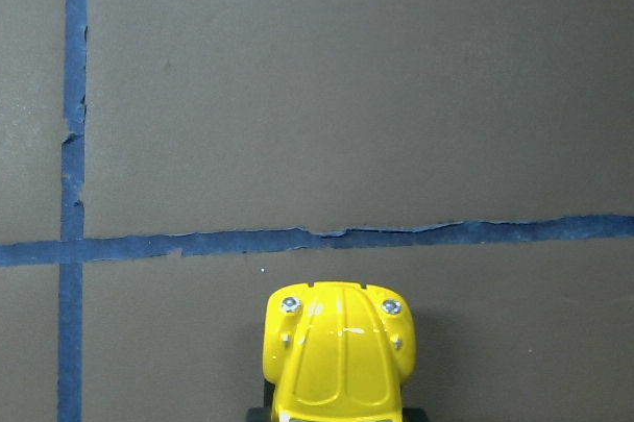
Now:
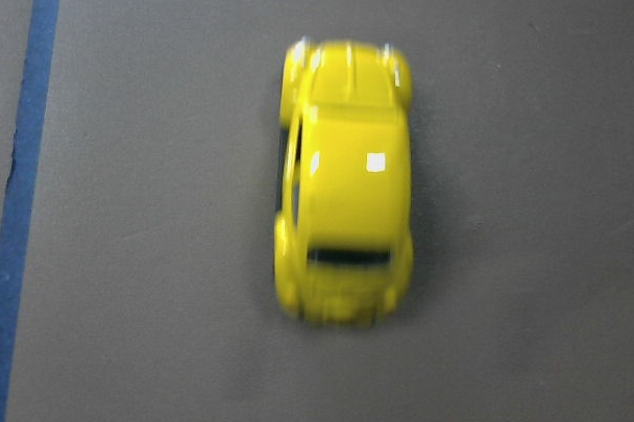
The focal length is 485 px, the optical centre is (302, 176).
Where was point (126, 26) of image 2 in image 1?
[147, 337]
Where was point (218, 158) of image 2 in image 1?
out of view
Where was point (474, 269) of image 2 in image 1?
out of view
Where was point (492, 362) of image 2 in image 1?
out of view
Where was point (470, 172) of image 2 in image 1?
out of view
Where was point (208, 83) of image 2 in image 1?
[229, 395]
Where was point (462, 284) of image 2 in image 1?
out of view
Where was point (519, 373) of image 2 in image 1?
out of view
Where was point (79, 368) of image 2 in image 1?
out of view
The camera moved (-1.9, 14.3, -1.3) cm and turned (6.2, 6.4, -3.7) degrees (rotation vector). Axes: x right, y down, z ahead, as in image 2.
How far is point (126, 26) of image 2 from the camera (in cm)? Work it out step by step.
In image 1: (147, 337)
Lens distortion: small
Without the rotation = (147, 337) rotated by (-6.2, -6.4, 3.7) degrees = (63, 393)
Parallax in y = 393 - 26 = 367 px
Pixels from centre = 393 - 176 = 217 px
Depth = (focal length × move down - pixels from centre × move ahead) / parallax = (485 × 14.3 - 217 × (-1.3)) / 367 = (6935.5 - (-282.1)) / 367 = 7217.6 / 367 = 19.7 cm
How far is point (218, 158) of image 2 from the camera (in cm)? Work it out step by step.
In image 1: out of view, so can't triangulate
Depth by eye ≈ 18.5 cm
